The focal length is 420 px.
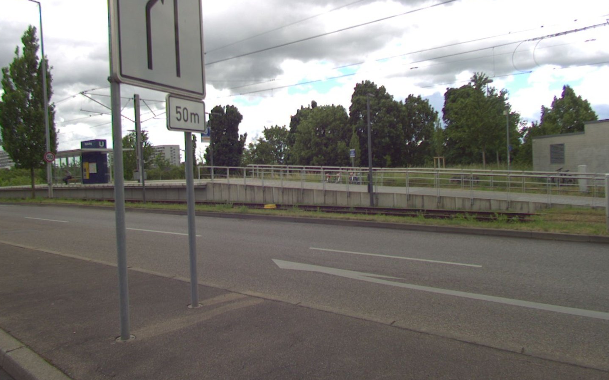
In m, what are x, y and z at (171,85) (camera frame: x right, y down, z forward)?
(-1.25, -0.95, 3.78)

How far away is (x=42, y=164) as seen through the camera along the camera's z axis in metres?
24.3

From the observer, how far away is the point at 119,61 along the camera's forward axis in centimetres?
312

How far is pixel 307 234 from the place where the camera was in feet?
32.7

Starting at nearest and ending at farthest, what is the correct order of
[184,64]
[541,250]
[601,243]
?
[184,64], [541,250], [601,243]

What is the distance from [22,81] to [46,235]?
721 inches

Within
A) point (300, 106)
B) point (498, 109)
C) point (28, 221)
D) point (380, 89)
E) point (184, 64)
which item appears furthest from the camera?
point (300, 106)

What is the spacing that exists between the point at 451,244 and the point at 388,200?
9551mm

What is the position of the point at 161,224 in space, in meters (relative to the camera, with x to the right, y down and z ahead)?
(-4.29, 1.01, 12.32)

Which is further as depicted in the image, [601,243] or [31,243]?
[31,243]

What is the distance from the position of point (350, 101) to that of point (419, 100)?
778 cm

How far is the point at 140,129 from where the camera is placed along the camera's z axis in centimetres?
3005

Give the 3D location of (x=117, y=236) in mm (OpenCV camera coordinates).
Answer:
(-4632, 1135, 10106)

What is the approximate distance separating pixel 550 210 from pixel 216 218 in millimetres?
10955

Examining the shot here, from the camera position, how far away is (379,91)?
46336 millimetres

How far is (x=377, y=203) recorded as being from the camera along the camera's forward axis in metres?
18.3

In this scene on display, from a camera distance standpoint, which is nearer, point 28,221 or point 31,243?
point 31,243

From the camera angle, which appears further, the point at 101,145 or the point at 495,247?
the point at 101,145

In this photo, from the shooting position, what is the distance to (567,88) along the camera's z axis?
43.3 m

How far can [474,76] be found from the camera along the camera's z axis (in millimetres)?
31600

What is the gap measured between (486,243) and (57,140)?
25930mm

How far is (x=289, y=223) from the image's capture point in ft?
40.1

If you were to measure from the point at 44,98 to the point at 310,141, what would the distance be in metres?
27.5
